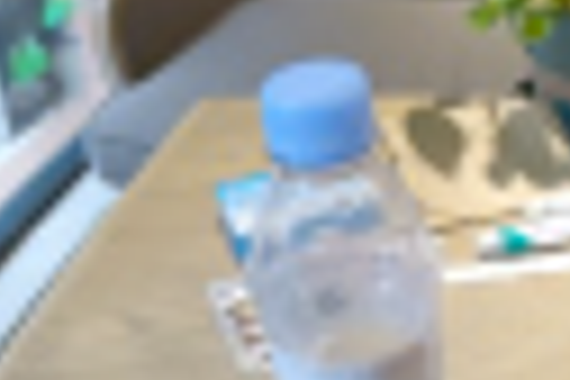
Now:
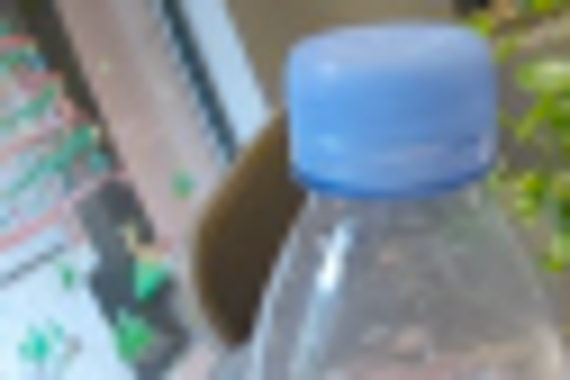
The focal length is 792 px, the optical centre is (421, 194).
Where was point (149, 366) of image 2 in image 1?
[39, 95]
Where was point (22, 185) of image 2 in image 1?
out of view
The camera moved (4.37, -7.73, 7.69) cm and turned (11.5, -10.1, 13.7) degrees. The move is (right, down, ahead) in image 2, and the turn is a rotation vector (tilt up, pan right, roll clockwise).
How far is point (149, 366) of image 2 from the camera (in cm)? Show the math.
In image 1: (39, 95)
Lens distortion: too large to triangulate
Depth by eye ≈ 140.5 cm
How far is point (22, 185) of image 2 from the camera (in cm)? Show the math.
In image 1: out of view, so can't triangulate
Depth by eye ≈ 122.2 cm
